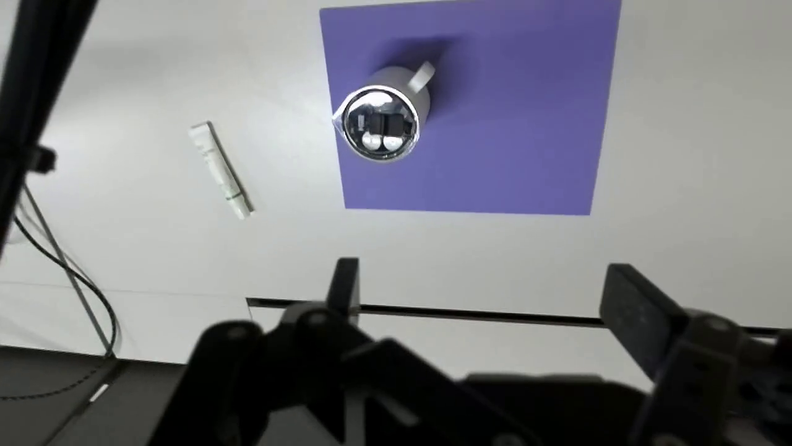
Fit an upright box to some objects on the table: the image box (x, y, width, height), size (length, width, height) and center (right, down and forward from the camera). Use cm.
white tube: [189, 121, 62, 98]; [14.5, 2.8, 1.6]; [-24.9, -7.2, 65.4] cm

